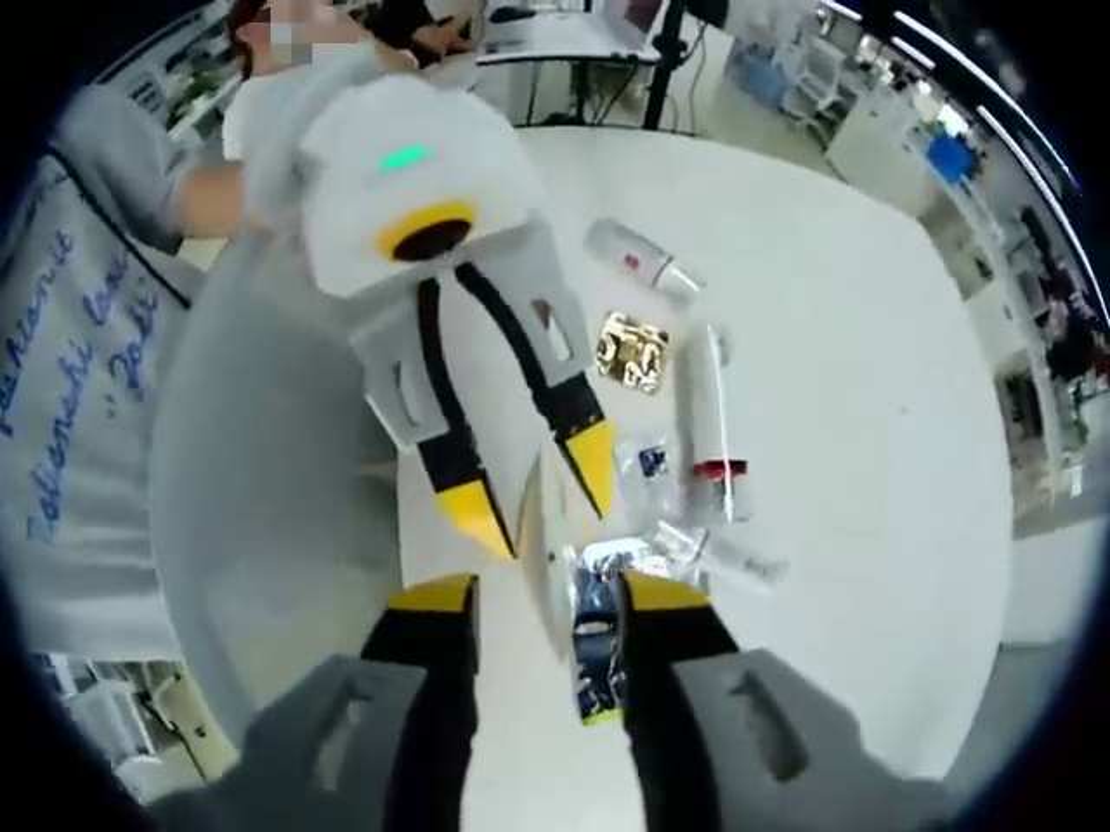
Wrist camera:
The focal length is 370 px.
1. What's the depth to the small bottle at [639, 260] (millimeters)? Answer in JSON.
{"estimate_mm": 322}
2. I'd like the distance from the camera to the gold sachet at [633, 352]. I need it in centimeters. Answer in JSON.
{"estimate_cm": 31.1}
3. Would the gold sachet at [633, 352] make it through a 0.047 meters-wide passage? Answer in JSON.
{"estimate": false}
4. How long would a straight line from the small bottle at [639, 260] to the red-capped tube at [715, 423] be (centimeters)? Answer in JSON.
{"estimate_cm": 17.1}
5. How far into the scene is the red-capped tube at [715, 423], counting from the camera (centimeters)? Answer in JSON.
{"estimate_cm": 26.8}
